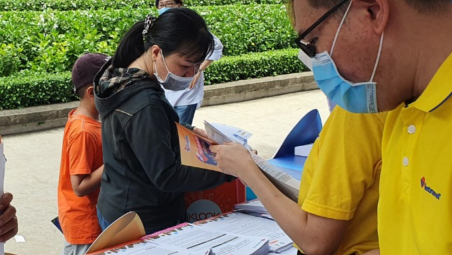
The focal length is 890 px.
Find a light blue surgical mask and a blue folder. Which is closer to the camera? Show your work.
Light blue surgical mask: pixel (342, 86), depth ≈ 112.2 cm
Blue folder: pixel (290, 144), depth ≈ 209.6 cm
Comparison: 112.2 < 209.6
Closer to the camera: light blue surgical mask
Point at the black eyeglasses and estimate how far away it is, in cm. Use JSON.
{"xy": [325, 16], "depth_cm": 110.3}
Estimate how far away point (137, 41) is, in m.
2.049
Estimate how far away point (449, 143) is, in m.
0.975
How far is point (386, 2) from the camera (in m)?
1.040
